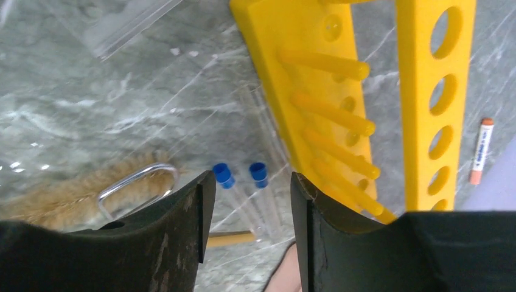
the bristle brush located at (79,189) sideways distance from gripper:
Left by 10 cm
